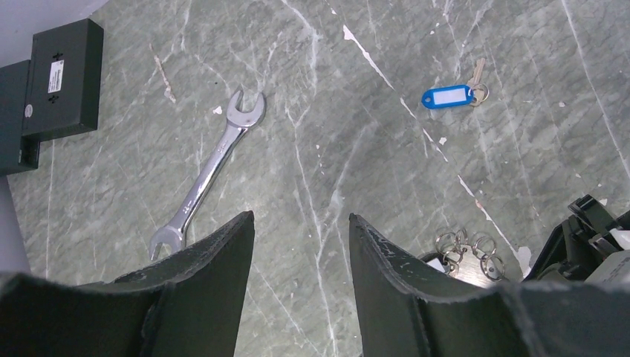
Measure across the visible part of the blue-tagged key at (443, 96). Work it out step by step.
True span: about 4.9 cm
Edges: (421, 100), (472, 93)
Span in pixels = sqrt((472 - 421)^2 + (100 - 93)^2) = 51 px
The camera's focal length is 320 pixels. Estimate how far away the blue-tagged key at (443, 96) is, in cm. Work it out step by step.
Distance = focal length * true span / span in pixels = 320 * 4.9 / 51 = 30.7 cm
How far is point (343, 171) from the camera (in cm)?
33.8
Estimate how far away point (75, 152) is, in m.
0.43
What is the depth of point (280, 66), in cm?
38.1
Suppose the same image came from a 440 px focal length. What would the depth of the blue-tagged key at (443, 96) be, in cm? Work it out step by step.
Distance = focal length * true span / span in pixels = 440 * 4.9 / 51 = 42.3 cm
